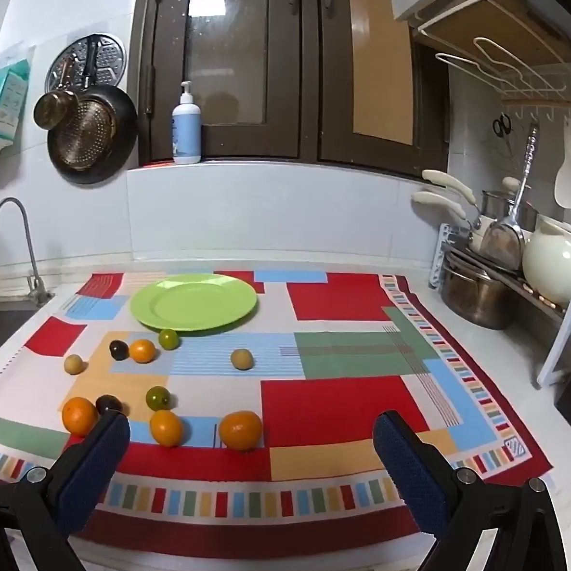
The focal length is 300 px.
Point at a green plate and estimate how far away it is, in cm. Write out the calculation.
Position in the image: (181, 302)
Opposite edges: (130, 302), (256, 302)
Apparent span = 256 - 130 = 126 px
True span ≈ 21.6 cm
Depth = focal length × true span / apparent span = 300 × 21.6 / 126 = 51.4 cm
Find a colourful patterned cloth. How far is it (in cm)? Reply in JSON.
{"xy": [344, 347], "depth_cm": 40.9}
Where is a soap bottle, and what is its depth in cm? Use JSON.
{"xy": [187, 117], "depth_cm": 47.2}
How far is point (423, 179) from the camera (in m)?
0.583
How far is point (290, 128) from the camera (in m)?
0.540
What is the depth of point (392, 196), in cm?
55.1
